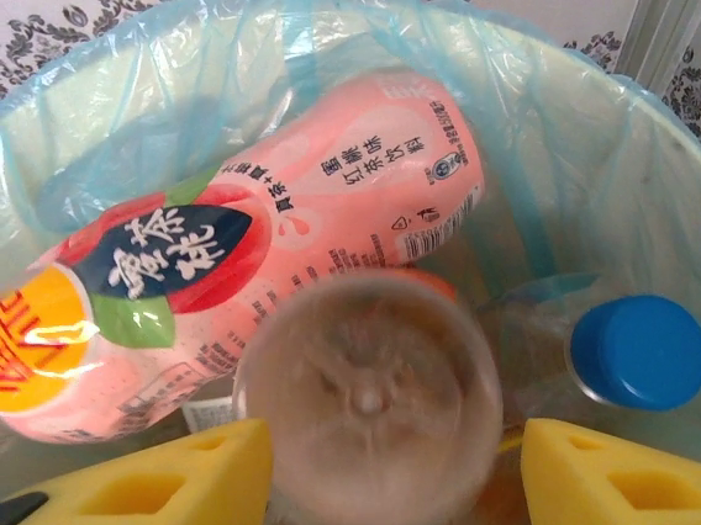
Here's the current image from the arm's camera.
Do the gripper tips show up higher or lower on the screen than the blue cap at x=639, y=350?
The gripper tips are lower in the camera image.

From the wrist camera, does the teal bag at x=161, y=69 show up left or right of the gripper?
Left!

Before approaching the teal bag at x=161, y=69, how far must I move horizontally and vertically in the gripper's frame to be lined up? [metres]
It's 0.091 m to the left and 0.057 m up in the gripper's frame.

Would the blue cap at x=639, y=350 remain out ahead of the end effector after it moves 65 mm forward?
no

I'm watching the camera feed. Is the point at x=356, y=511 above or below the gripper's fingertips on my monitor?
The point at x=356, y=511 appears below the gripper's fingertips in the photo.

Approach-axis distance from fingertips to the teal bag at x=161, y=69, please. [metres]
Roughly 0.133 m.

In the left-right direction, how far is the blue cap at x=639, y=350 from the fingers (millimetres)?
59 mm to the right, approximately.

